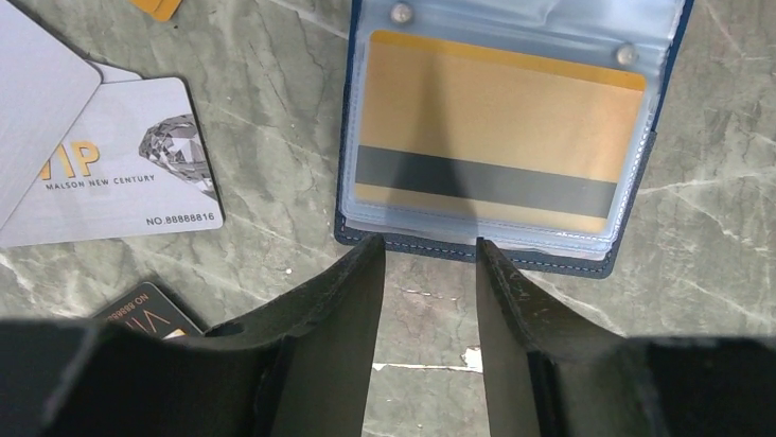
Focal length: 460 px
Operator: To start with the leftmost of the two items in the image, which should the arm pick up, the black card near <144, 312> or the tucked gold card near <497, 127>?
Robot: The black card.
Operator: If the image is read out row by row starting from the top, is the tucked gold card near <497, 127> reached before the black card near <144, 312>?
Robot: Yes.
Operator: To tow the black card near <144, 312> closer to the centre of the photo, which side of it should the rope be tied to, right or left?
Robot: Right.
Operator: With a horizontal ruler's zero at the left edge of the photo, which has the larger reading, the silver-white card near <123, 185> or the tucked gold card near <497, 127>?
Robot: The tucked gold card.
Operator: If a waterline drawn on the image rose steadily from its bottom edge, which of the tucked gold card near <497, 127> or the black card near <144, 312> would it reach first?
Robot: The black card.
